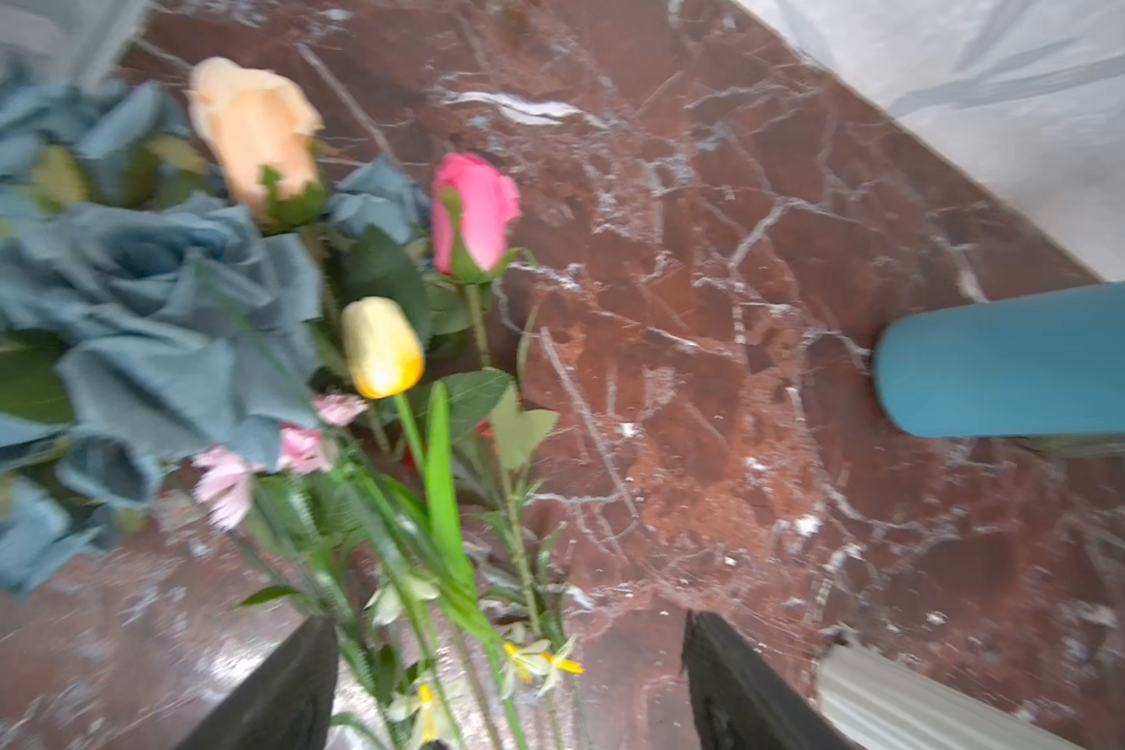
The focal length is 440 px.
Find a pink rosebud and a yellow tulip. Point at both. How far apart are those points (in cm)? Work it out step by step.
Pink rosebud: at (485, 189), depth ≈ 21.8 cm
Yellow tulip: at (380, 341), depth ≈ 20.1 cm
Offset across the image ≈ 8.5 cm
Depth offset = 21.8 - 20.1 = 1.7 cm
Total distance = √(offset across the image² + depth offset²) = √(8.5² + 1.7²) = 8.7 cm
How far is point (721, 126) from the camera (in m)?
0.366
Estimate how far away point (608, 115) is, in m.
0.338
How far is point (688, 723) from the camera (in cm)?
31.4
